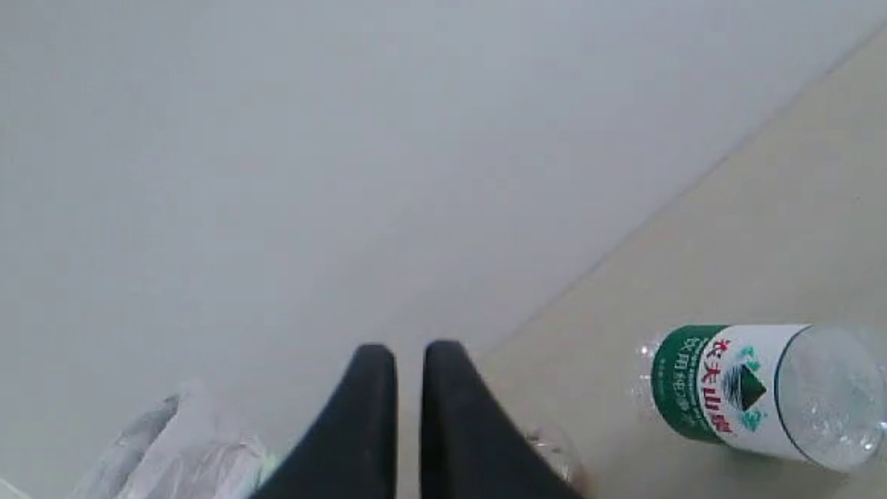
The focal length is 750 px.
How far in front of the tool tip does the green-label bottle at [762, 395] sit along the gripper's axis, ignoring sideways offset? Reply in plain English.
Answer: The approach-axis offset between the TCP and the green-label bottle at [762, 395] is 190 millimetres.
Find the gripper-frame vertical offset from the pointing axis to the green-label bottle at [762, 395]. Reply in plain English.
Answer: The up/down offset of the green-label bottle at [762, 395] from the tool axis, in the gripper's own frame, is 135 millimetres down.
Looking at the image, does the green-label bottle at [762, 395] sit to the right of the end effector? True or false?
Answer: True.
